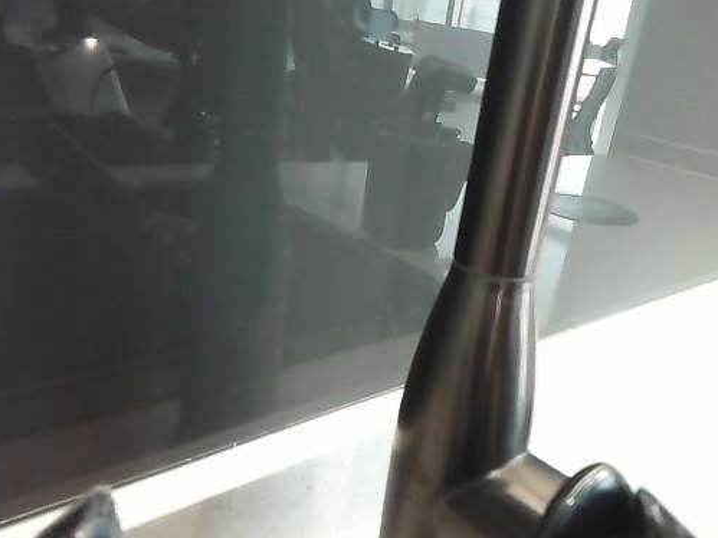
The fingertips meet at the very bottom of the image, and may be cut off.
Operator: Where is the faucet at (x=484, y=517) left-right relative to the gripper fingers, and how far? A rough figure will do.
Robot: Right 0.02 meters
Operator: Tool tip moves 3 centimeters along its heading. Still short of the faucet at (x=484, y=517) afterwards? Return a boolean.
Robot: True
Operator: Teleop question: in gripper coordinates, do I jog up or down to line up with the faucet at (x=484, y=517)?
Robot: Down
